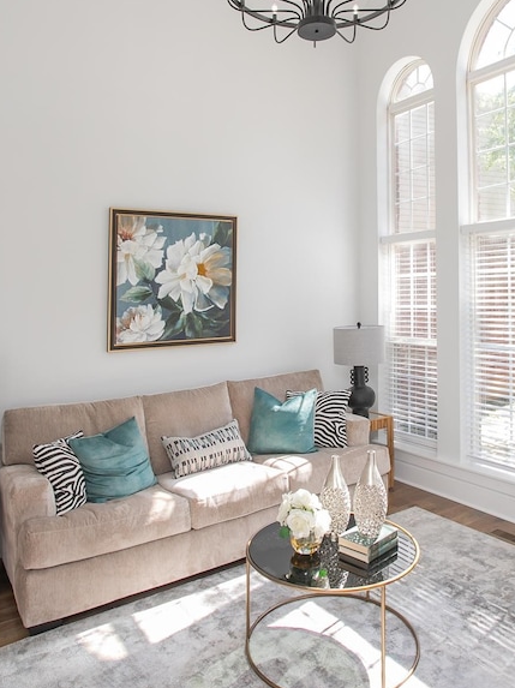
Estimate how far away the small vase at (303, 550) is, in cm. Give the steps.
Endpoints: (303, 536), (303, 572)
Real size ≈ 15.0 cm
Size in pixels = 572 − 536 = 36 px
Focal length ≈ 590 px
Depth = focal length × real size ÷ size in pixels = 590 × 15.0 ÷ 36 = 245.8 cm
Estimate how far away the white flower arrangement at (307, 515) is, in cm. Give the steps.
Endpoints: (277, 517), (330, 517)
Real size ≈ 22.4 cm
Size in pixels = 330 − 277 = 53 px
Depth = focal length × real size ÷ size in pixels = 590 × 22.4 ÷ 53 = 249.4 cm
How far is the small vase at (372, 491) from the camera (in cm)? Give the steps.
Endpoints: (371, 450), (370, 544)
Real size ≈ 40.5 cm
Size in pixels = √((371 − 370)² + (544 − 450)²) = 94 px
Depth = focal length × real size ÷ size in pixels = 590 × 40.5 ÷ 94 = 254.2 cm
